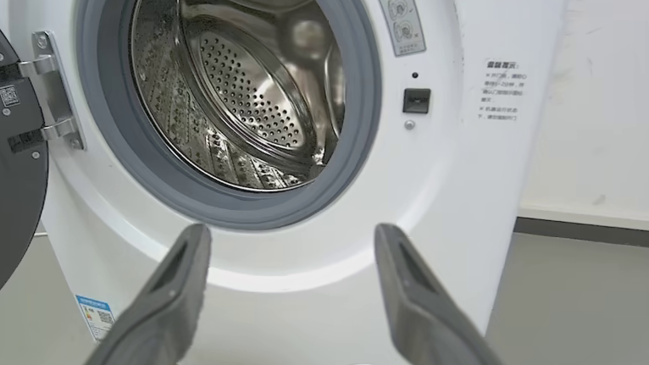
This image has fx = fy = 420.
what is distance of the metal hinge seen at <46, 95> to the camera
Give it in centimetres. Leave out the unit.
46.7
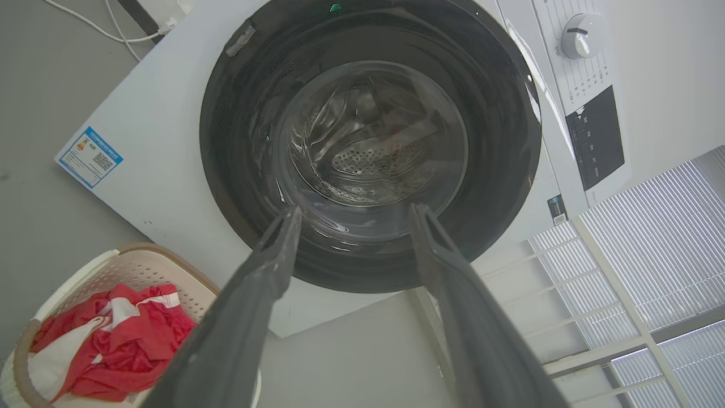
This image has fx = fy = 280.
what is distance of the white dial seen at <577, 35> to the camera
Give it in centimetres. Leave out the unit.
34.6
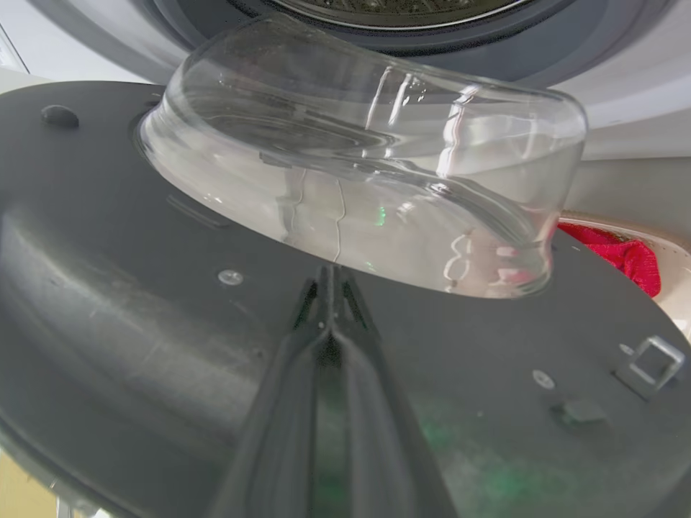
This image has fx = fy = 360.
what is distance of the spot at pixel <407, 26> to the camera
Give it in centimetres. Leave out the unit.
41.3
